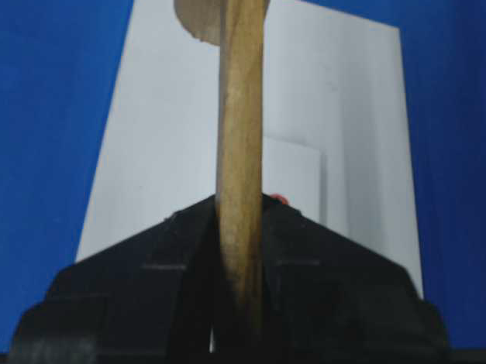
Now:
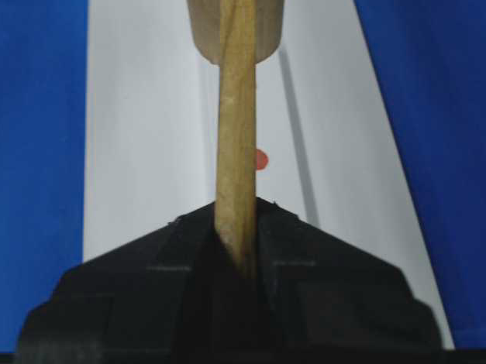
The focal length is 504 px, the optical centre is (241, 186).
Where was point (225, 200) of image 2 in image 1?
moved
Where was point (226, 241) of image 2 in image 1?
moved
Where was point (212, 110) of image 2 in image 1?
hidden
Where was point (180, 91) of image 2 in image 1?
[190, 181]
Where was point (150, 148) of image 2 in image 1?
hidden
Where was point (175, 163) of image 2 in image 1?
hidden
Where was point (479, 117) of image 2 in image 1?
out of view
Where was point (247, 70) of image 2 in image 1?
moved
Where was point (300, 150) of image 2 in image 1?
hidden
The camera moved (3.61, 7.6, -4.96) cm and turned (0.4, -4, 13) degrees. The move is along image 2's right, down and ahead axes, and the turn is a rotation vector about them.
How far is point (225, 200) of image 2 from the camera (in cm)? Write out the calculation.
In image 1: it moved, so can't triangulate
Estimated depth: about 12.3 cm
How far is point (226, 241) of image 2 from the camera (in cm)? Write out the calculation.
In image 1: it moved, so can't triangulate
Estimated depth: about 12.0 cm
